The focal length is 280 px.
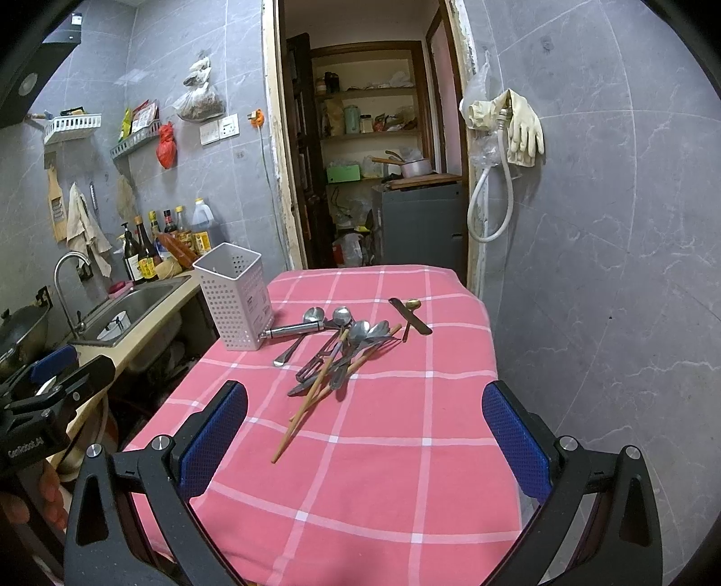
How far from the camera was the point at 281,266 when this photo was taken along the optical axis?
107.0 centimetres

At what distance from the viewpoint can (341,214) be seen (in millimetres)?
2198

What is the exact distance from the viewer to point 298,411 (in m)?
0.308

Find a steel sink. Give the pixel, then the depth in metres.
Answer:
[134,304], 0.816 metres

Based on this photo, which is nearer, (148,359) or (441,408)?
(441,408)

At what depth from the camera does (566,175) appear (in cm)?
51.9

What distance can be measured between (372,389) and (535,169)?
0.806m

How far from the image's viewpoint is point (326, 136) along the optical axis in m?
1.887

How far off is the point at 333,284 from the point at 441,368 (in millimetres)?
346

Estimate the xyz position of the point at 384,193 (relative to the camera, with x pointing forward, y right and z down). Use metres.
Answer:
(1.265, 0.107, -0.535)

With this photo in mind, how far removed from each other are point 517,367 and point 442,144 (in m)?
1.639

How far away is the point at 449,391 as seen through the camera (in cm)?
32.4

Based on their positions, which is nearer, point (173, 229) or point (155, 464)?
point (155, 464)

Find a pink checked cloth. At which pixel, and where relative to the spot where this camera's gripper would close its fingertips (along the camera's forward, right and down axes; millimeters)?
(382, 450), offset (134, 21, 118)

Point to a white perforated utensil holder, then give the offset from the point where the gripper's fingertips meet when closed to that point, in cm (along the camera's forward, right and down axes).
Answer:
(236,302), offset (27.8, -19.9, -3.9)

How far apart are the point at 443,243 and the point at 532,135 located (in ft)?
2.739

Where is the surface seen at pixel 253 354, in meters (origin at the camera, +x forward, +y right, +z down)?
(0.445, -0.187, 0.086)

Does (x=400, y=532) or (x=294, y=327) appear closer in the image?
(x=400, y=532)

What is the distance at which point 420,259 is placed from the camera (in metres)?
1.422

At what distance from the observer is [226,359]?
0.433 metres

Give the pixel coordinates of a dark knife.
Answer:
[409,315]
